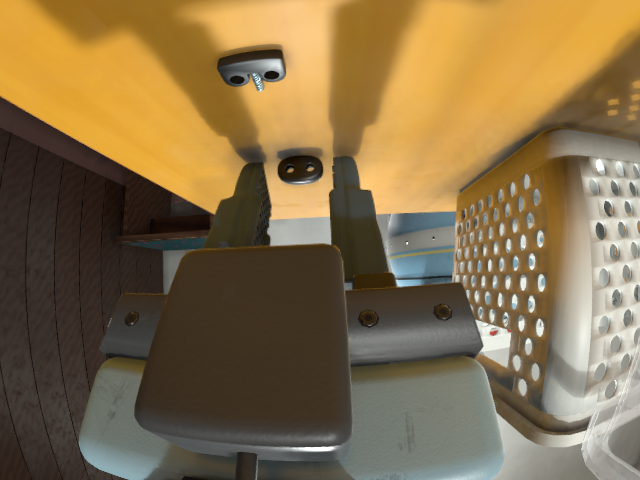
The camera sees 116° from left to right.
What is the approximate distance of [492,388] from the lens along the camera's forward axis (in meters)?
0.134

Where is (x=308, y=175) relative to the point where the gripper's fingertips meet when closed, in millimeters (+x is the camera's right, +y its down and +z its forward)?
(4, -1, -11)

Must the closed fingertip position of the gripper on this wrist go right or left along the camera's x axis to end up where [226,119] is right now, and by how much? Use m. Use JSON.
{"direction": "left", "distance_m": 0.025}

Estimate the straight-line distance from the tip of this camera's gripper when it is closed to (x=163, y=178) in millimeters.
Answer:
80

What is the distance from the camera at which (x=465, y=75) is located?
0.081 meters

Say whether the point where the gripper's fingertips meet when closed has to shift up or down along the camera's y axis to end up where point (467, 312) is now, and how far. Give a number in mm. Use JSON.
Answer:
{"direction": "down", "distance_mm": 46}

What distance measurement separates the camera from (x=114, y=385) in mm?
57

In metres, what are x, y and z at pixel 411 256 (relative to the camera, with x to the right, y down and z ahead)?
(0.229, 0.041, 0.766)

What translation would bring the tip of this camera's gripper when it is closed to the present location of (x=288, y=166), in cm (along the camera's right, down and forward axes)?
(-0.6, -0.7, -0.4)

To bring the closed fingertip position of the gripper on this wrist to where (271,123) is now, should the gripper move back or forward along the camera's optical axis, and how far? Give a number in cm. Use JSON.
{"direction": "back", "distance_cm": 4.2}

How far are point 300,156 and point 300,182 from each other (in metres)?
0.013

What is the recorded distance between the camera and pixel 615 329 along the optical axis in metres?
0.082

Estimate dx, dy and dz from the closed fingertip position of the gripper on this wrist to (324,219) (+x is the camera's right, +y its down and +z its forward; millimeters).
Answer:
(35, -85, 1593)

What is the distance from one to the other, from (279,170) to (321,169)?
20mm

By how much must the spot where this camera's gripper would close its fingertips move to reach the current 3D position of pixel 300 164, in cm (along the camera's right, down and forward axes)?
(0.1, -0.7, -1.0)

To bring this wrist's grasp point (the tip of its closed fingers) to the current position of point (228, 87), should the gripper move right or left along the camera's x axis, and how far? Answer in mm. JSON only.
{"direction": "left", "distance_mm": 18}

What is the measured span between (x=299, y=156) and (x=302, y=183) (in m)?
0.013

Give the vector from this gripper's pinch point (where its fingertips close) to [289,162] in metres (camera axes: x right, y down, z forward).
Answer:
(-0.005, -0.008, -0.010)

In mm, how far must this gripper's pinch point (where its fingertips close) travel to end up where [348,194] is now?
42

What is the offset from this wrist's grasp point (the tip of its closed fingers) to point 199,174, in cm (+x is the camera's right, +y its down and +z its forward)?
(-5.7, -0.8, 0.8)
